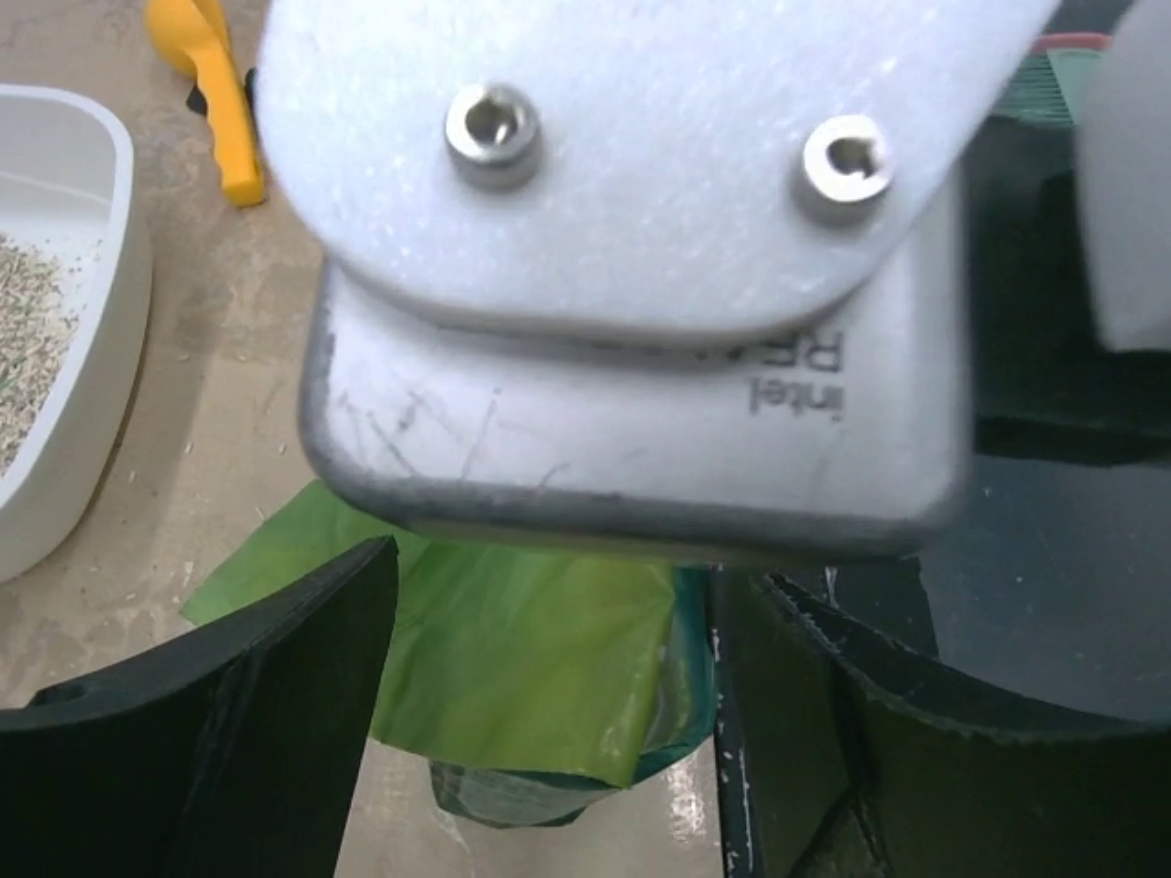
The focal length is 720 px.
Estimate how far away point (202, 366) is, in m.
0.393
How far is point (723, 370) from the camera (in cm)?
4.2
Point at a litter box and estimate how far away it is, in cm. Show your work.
Position in the image: (66, 150)
Edges: (75, 96), (75, 524)
Size in pixels = 524 - 96 = 428 px
Actual size ≈ 22.2 cm
Depth = focal length · actual size / size in pixels = 720 · 22.2 / 428 = 37.3 cm
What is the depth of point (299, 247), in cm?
43.6
